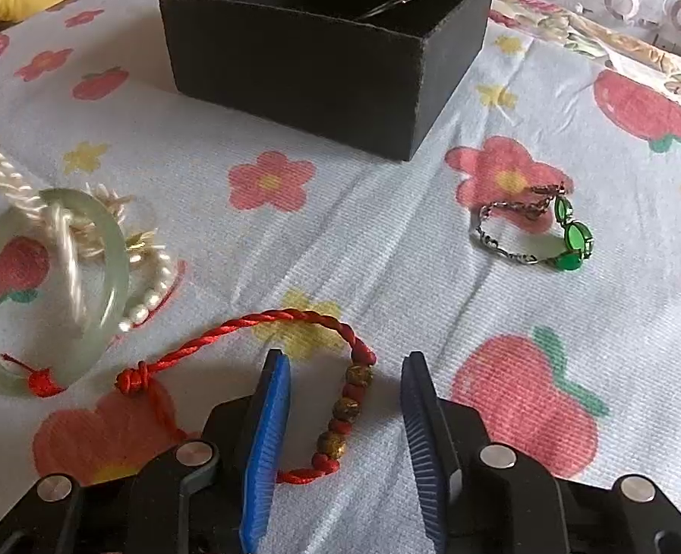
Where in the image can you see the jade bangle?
(44,286)

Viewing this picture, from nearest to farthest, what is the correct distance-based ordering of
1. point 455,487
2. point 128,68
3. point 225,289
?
point 455,487
point 225,289
point 128,68

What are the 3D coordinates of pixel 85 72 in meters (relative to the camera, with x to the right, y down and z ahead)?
(-0.160, -0.124, 0.239)

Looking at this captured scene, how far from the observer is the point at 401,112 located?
0.167 metres

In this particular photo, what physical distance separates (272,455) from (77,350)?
71mm

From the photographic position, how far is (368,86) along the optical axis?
0.164 meters

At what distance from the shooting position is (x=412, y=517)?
10.8cm

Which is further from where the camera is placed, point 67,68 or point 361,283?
point 67,68

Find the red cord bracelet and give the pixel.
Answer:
(272, 332)

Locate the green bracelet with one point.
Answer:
[539, 233]

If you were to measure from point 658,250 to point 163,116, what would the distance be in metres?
0.233

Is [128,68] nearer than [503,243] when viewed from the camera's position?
No

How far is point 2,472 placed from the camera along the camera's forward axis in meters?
0.105

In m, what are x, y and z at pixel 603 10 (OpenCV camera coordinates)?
(1.085, -1.082, 1.471)

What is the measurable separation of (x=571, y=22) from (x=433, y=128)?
1.119m

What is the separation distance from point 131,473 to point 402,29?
25.8cm

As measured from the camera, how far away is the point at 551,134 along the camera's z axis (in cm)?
20.6

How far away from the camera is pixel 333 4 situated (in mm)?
256

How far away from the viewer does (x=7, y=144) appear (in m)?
0.198

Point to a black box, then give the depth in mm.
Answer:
(326, 73), 169 mm

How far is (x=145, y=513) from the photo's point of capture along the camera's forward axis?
6.3 cm
